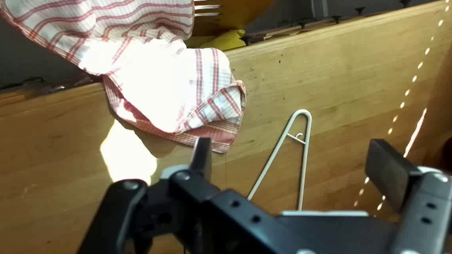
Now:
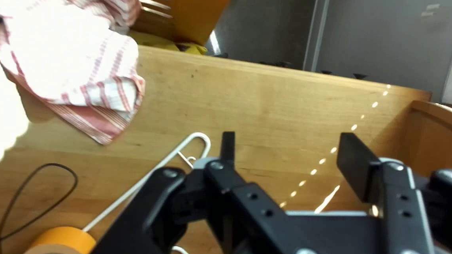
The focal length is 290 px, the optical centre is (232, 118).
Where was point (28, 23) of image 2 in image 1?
[128, 71]
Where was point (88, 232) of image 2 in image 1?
hidden
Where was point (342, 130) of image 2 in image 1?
[417, 58]
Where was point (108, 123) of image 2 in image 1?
[223, 132]
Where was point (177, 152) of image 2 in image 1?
[286, 134]
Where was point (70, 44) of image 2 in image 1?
[171, 75]
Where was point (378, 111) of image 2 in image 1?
[444, 28]
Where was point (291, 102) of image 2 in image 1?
[368, 51]
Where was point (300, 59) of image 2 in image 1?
[307, 4]
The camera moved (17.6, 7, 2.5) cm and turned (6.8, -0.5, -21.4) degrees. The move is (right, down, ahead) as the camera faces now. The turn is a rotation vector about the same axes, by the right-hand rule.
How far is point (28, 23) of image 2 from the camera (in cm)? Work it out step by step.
Match in image 1: (128, 71)
Lens distortion: small
Without the rotation = (128, 71) rotated by (-6.8, 0.5, 21.4) degrees = (150, 72)
Parallax in x = 150 − 28 = 122 px
Pixels from centre = 150 − 232 = -82 px
Depth = (focal length × move right − pixels from centre × move ahead) ÷ parallax = (290 × 17.6 − (-82) × 2.5) ÷ 122 = (5104 − (-205)) ÷ 122 = 5309 ÷ 122 = 43.5 cm
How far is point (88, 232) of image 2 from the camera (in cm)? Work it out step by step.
Match in image 1: hidden, so can't triangulate
Depth ≈ 52.9 cm
